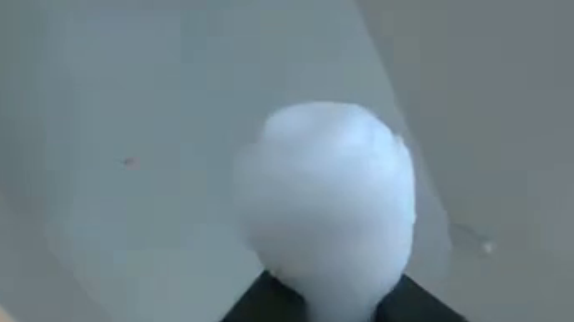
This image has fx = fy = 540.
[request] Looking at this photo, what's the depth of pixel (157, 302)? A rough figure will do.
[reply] 174 millimetres
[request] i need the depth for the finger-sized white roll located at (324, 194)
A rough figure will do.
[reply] 83 millimetres
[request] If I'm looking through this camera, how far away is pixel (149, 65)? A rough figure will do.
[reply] 158 millimetres
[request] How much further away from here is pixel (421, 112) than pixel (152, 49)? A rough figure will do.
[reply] 36 millimetres
